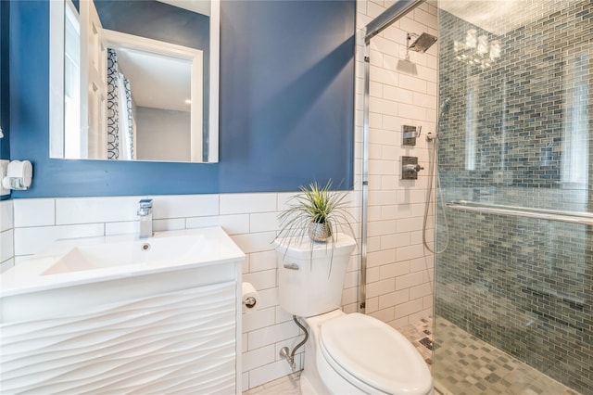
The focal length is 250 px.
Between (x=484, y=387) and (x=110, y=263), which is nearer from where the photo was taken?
(x=110, y=263)

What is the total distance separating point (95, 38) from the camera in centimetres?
99

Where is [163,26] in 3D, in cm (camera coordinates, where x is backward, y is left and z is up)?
(-109, 58, 74)

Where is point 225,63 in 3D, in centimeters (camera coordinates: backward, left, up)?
(-121, 34, 65)

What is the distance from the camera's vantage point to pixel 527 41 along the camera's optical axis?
1.28 m

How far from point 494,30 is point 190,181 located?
1.83m

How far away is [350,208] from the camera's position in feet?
5.16

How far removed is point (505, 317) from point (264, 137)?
5.34 ft

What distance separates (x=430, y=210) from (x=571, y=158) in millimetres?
877

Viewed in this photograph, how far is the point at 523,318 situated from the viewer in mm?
1317

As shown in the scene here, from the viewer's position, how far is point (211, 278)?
0.80 metres

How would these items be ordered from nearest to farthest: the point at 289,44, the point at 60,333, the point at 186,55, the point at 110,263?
the point at 60,333, the point at 110,263, the point at 186,55, the point at 289,44

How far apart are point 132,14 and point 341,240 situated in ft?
4.42

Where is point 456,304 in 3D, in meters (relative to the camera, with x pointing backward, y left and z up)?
(-1.49, -0.95, -0.63)

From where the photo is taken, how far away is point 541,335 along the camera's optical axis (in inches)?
49.6

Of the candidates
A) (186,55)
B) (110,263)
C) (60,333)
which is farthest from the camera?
(186,55)

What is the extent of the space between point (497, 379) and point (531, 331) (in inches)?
11.9

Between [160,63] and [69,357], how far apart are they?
1.09m

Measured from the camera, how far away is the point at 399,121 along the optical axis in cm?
179

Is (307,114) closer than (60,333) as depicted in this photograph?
No

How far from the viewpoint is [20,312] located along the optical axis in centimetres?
60

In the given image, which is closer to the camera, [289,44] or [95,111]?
[95,111]

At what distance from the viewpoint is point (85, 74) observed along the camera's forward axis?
971mm
